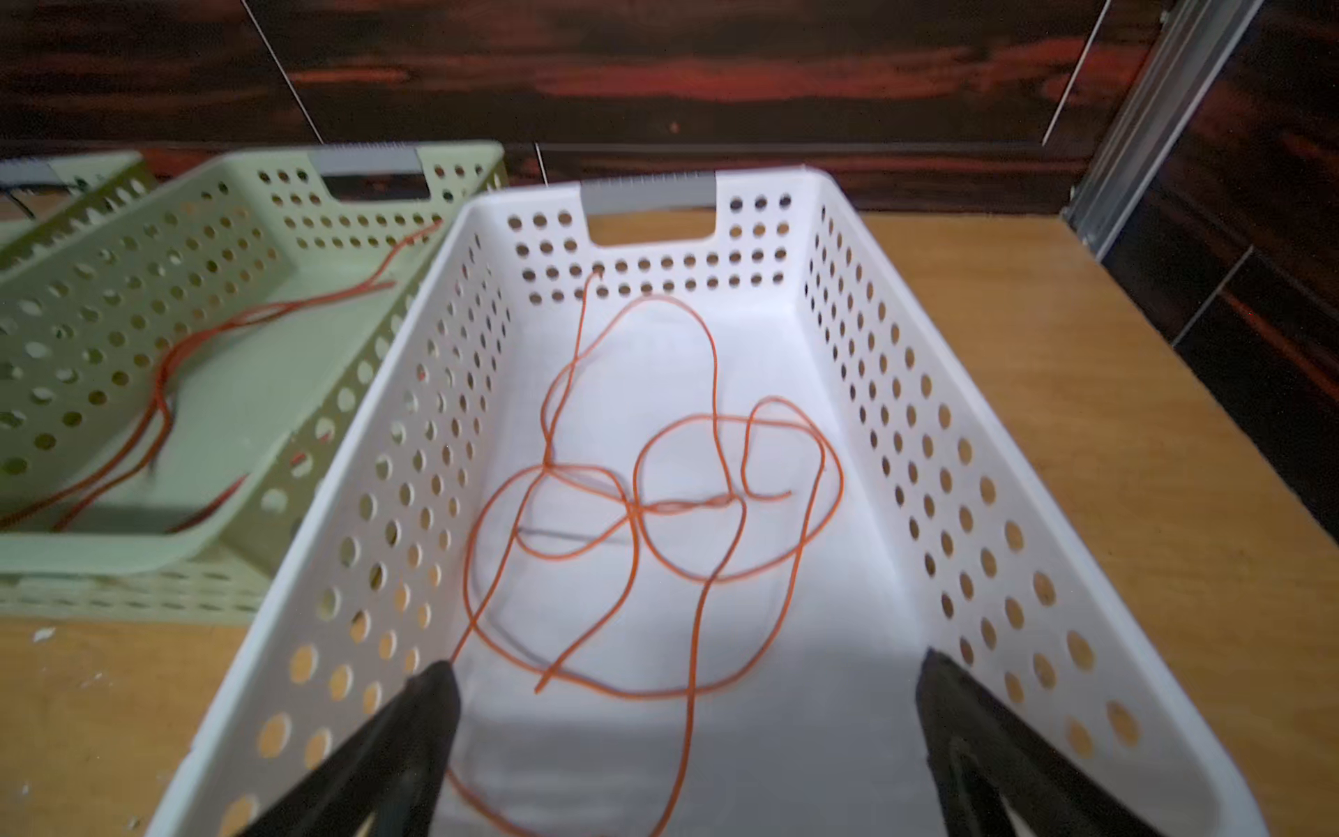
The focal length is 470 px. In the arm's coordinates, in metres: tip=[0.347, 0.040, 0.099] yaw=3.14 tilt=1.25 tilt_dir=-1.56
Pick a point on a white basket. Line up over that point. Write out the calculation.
White basket: at (811, 742)
Going straight down, the gripper lands at: (688, 772)
Gap right in the picture ≈ 0.043 m
Gap up in the picture ≈ 0.007 m
Picture right, in the arm's axes = (cos(yaw), sin(yaw)) = (cos(3.14), sin(3.14)) = (-1.000, 0.002)
Picture up, in the arm's axes = (-sin(yaw), cos(yaw)) = (-0.002, -1.000)
Move = gap right × picture right + gap up × picture up = 0.043 × (-1.000, 0.002) + 0.007 × (-0.002, -1.000) = (-0.043, -0.007) m
Goal = tip + move = (0.347, 0.040) + (-0.043, -0.007) = (0.304, 0.033) m
Distance to move = √((-0.043)² + (-0.007)²) = 0.044 m
Lined up before the move (within 0.02 m)? 0.044 ≥ 0.02, so no
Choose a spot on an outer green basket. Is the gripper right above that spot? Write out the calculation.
Outer green basket: at (244, 236)
Going straight down, the gripper lands at: (688, 772)
Gap right in the picture ≈ -0.317 m
Gap up in the picture ≈ 0.295 m
Picture right, in the arm's axes = (cos(yaw), sin(yaw)) = (cos(3.14), sin(3.14)) = (-1.000, 0.002)
Picture up, in the arm's axes = (-sin(yaw), cos(yaw)) = (-0.002, -1.000)
Move = gap right × picture right + gap up × picture up = -0.317 × (-1.000, 0.002) + 0.295 × (-0.002, -1.000) = (0.316, -0.296) m
Goal = tip + move = (0.347, 0.040) + (0.316, -0.296) = (0.663, -0.256) m
Distance to move = √(0.316² + (-0.296)²) = 0.433 m
Lined up (within 0.02 m)? 0.433 ≥ 0.02, so no
